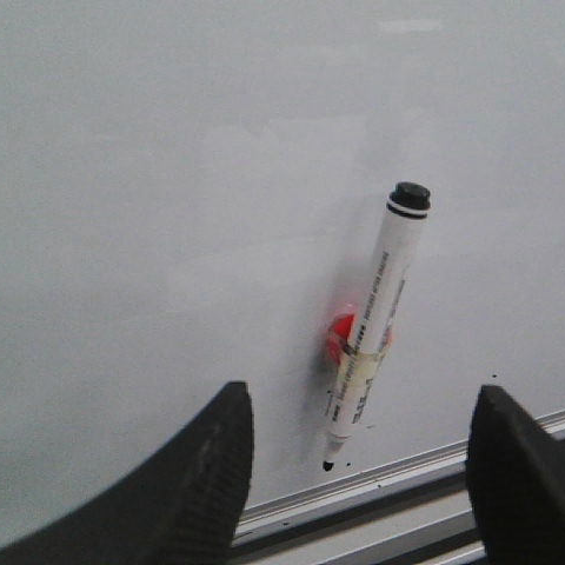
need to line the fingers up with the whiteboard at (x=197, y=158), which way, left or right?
left

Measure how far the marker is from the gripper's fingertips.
109 millimetres

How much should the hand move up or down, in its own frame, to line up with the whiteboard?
up 36 millimetres

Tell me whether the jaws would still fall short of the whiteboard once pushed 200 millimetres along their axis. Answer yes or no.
no

